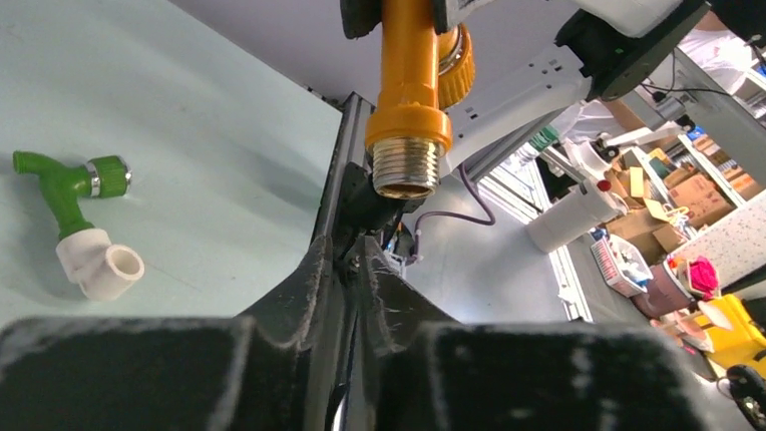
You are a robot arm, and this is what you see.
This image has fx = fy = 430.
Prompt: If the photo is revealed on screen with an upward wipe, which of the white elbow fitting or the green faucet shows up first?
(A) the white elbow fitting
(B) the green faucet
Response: (A)

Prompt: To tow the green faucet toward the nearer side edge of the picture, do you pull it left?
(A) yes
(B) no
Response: (A)

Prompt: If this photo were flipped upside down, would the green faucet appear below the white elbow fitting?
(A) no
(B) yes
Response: (B)

